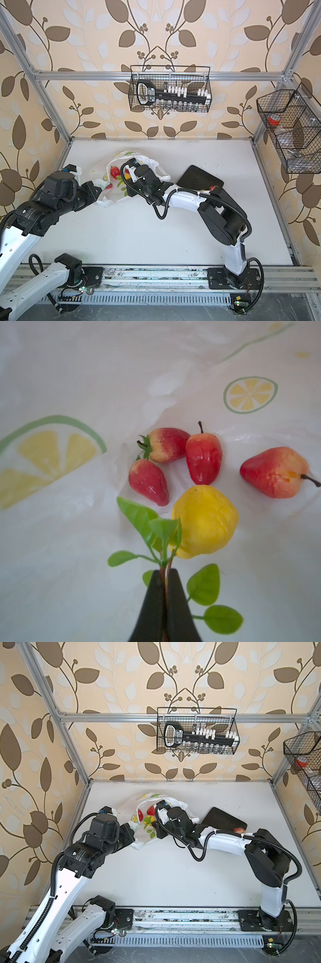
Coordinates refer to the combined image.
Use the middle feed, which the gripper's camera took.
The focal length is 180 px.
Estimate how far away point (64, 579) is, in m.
0.257
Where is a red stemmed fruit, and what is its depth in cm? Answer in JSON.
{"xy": [204, 458], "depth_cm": 23.9}
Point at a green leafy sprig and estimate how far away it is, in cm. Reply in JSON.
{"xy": [153, 526], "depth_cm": 11.1}
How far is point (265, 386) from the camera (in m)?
0.328
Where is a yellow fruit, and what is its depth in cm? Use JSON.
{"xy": [205, 521], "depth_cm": 12.4}
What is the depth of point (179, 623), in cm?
6.1
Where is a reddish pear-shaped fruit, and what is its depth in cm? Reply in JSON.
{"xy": [275, 476], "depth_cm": 19.9}
